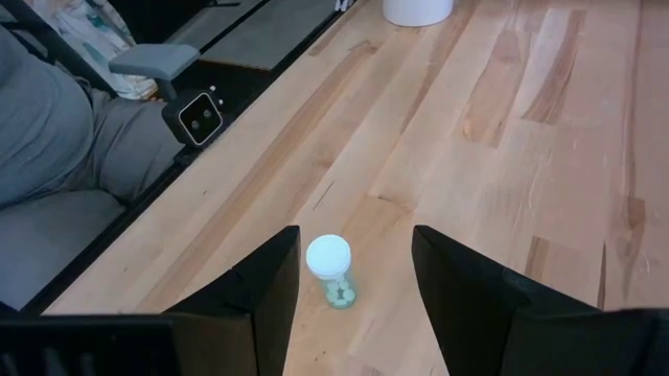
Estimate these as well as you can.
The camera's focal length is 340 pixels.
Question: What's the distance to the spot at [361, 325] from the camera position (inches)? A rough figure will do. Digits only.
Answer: 9

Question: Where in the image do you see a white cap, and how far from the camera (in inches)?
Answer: [329, 268], 8 in

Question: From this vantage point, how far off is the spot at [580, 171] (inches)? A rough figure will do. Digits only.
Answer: 11

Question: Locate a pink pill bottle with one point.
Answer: Not in the image

